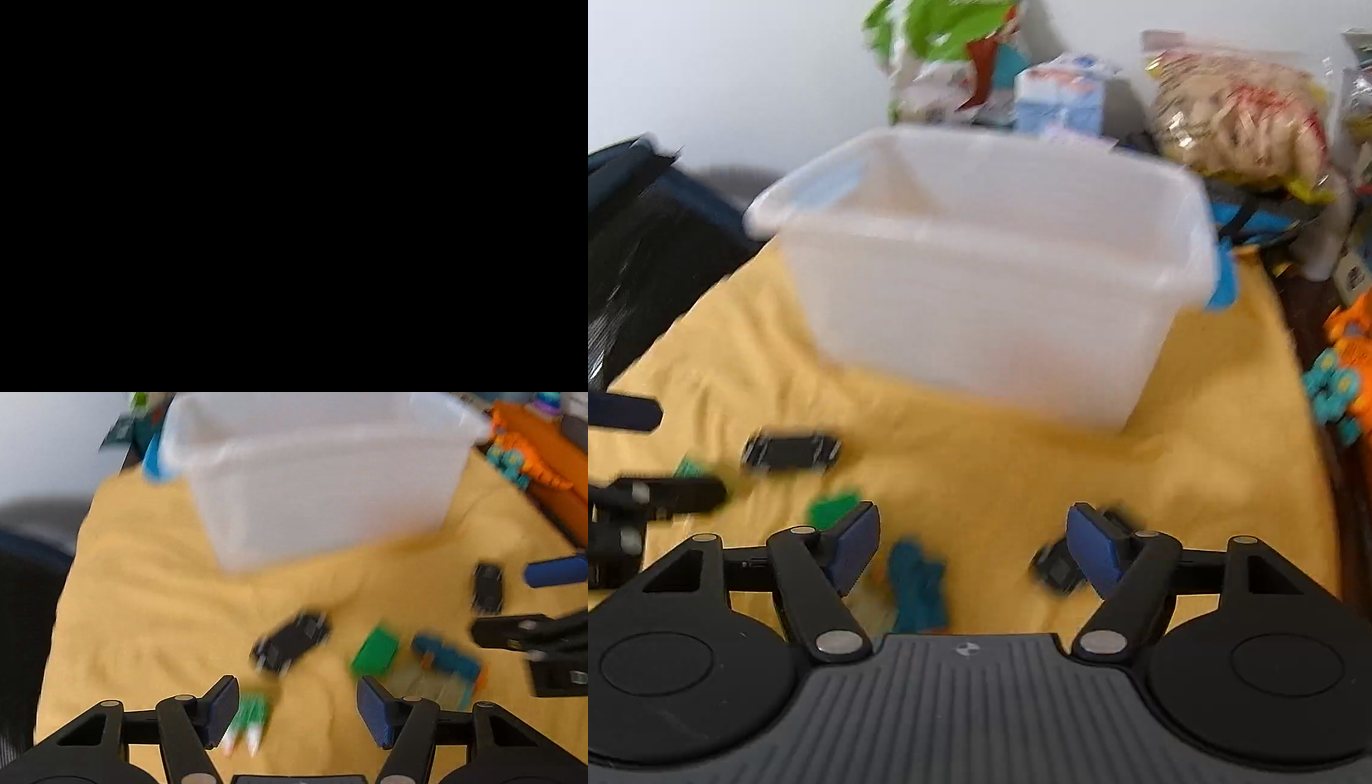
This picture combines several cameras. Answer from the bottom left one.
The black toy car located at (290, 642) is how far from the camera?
Depth: 240 mm.
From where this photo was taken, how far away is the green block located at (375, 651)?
Estimated at 216 mm.
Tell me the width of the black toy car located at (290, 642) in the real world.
Roughly 27 mm.
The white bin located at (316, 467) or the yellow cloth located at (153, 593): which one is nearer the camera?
the white bin
